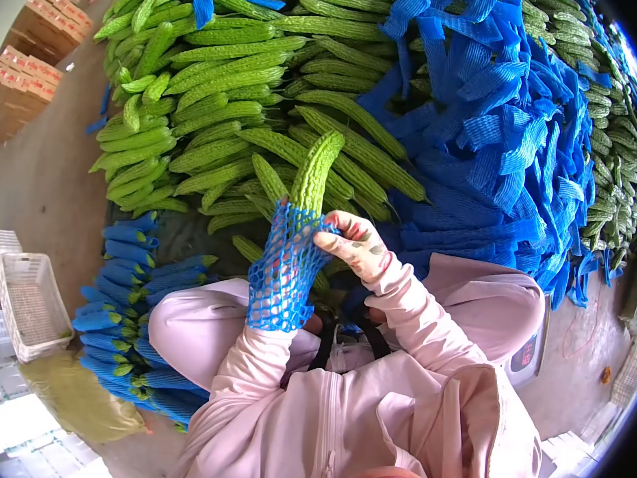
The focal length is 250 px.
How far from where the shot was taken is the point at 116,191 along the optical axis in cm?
62.5

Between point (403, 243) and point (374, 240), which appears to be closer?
point (374, 240)

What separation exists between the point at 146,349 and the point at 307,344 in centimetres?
47.2

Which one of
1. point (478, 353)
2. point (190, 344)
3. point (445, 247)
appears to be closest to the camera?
point (478, 353)

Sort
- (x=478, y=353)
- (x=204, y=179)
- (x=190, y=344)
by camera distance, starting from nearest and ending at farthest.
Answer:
(x=478, y=353), (x=190, y=344), (x=204, y=179)

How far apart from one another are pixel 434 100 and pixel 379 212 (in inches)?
12.26

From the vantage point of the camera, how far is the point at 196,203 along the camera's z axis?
29.08 inches

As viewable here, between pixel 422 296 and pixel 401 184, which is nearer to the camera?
pixel 422 296

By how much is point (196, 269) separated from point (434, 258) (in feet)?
2.120

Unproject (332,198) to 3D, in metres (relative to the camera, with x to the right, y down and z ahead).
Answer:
(0.034, -0.093, 0.573)

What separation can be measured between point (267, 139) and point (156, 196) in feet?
1.491

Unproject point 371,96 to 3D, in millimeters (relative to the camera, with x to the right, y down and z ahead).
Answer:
(143, -361, 553)

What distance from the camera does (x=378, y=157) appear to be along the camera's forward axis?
520 mm

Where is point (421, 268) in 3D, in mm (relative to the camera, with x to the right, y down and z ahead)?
(246, 71, 556)

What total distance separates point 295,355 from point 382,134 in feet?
1.702

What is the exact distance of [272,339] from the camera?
32.7 centimetres

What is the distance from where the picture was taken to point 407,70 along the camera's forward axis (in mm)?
506

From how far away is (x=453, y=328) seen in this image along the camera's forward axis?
30.8 centimetres

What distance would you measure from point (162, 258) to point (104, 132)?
485mm

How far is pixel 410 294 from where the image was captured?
32.0cm

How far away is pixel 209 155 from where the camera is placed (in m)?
0.575

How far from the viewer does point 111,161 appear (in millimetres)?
559

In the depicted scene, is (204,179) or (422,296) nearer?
(422,296)
